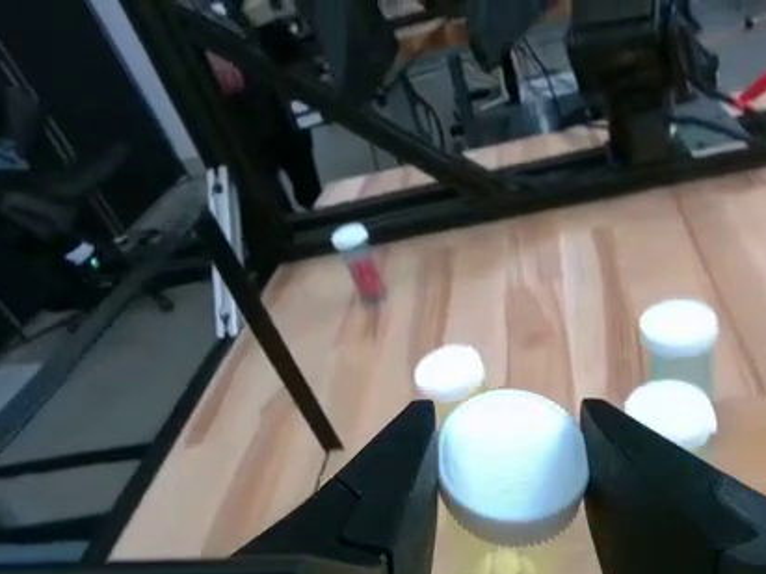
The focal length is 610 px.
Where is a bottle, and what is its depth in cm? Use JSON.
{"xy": [350, 238], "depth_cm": 46.2}
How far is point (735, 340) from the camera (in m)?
0.351
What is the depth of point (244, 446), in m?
0.393
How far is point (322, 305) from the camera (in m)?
0.512
